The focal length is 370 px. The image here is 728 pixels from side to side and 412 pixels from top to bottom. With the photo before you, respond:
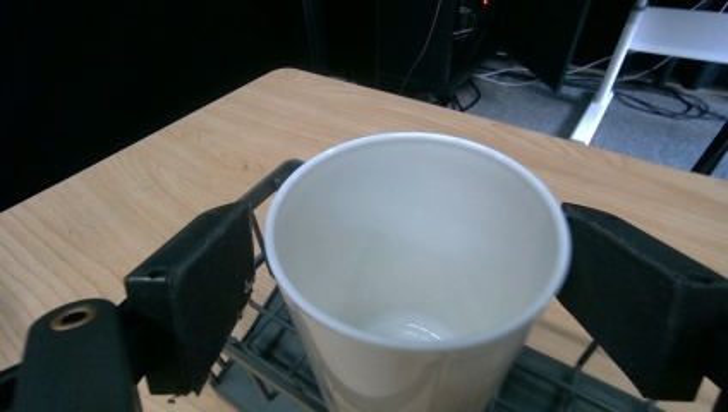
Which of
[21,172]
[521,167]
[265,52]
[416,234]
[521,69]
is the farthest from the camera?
[521,69]

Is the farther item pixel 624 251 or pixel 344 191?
pixel 344 191

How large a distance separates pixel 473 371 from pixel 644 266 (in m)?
0.038

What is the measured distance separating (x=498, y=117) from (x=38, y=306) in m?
1.597

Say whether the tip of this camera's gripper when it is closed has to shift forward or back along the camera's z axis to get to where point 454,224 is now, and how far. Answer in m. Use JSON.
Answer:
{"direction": "forward", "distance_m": 0.020}

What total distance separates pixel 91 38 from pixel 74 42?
3.4cm

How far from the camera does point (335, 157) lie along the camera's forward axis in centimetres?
11.7

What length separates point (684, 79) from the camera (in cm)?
164.8

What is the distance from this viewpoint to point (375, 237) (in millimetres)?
139

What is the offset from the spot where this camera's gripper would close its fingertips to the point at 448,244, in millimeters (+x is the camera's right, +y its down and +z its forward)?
(23, 8, 25)

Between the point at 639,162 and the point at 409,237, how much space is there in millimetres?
319

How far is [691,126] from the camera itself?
4.776 feet

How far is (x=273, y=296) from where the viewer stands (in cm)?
21.9

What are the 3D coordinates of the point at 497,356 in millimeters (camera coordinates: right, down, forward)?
(27, 31, 76)

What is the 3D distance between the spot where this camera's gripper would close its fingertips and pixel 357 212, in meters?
0.022

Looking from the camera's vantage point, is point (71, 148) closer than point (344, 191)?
No

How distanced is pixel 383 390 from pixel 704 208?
35.1 centimetres

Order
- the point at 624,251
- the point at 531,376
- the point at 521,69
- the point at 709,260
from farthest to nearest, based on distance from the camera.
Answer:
the point at 521,69
the point at 709,260
the point at 531,376
the point at 624,251

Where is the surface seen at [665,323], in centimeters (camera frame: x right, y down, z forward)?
(5.1, 2.0, 6.3)

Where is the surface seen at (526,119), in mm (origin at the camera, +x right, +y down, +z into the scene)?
(679, -360, 1551)

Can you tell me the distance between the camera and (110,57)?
2.721 ft

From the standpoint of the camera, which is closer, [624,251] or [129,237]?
[624,251]

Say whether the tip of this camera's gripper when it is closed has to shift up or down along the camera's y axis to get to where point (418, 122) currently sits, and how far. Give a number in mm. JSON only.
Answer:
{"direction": "up", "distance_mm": 99}

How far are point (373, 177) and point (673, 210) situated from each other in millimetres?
298

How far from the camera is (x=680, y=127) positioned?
144.6cm

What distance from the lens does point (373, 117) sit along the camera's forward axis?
1.402 feet

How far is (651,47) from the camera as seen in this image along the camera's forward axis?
52.83 inches
